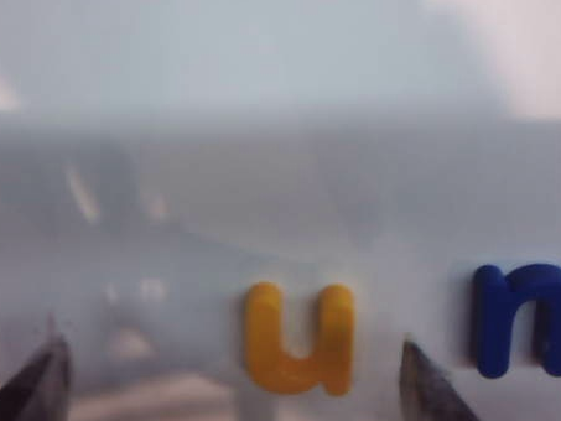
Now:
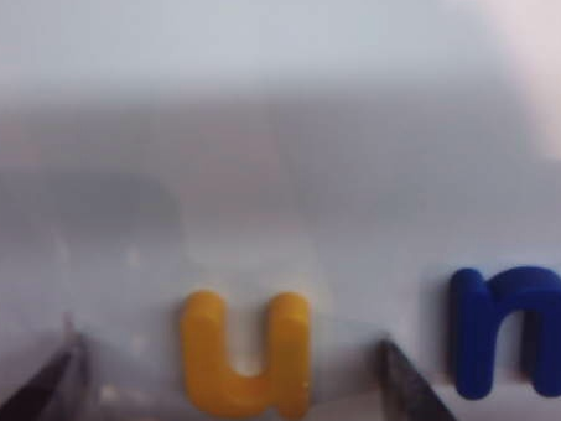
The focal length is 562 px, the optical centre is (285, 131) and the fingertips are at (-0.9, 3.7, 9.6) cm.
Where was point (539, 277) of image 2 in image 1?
[549, 273]
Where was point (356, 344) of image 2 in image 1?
[391, 330]
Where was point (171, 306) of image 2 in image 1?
[238, 296]
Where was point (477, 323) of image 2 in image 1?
[496, 313]
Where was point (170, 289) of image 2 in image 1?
[237, 282]
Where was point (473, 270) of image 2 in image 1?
[493, 266]
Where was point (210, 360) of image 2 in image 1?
[269, 340]
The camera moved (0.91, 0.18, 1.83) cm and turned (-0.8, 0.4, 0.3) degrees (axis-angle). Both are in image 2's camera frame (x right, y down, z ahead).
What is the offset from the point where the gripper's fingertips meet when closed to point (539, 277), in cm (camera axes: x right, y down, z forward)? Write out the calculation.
Same point in image 1: (549, 273)
Lens distortion: small, but the point shifts too little to triangulate reliably
Depth by eye ≈ 9.1 cm
Right of the camera = (x - centre x) · depth / focal length = (539 - 285) · 9.1 / 562 = 4.1 cm
Down from the camera = (y - centre y) · depth / focal length = (277 - 131) · 9.1 / 562 = 2.4 cm
Offset = (right, down, depth) - fingertips = (4.1, 2.4, 9.1) - (-0.9, 3.7, 9.6) = (5.0, -1.3, -0.5) cm
Would the fingertips close on that exact spot? maybe
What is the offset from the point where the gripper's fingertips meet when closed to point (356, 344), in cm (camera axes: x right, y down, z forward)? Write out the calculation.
Same point in image 1: (391, 330)
Lens distortion: small
Without the rotation = (391, 330) rotated by (0.8, -0.4, -0.3) degrees = (387, 320)
Shift in x = 387 - 356 = 31 px
Pixels from centre = 387 - 285 = 102 px
Depth = (focal length · move right - pixels from centre · move ahead) / shift = (562 · 0.91 - 102 · 1.83) / 31 = (511.42 - 186.66) / 31 = 324.76 / 31 = 10.5 cm
Right of the camera = (x - centre x) · depth / focal length = (356 - 285) · 10.5 / 562 = 1.3 cm
Down from the camera = (y - centre y) · depth / focal length = (344 - 131) · 10.5 / 562 = 4.0 cm
Offset = (right, down, depth) - fingertips = (1.3, 4.0, 10.5) - (-0.9, 3.7, 9.6) = (2.2, 0.3, 0.9) cm
Would the fingertips close on that exact spot? maybe
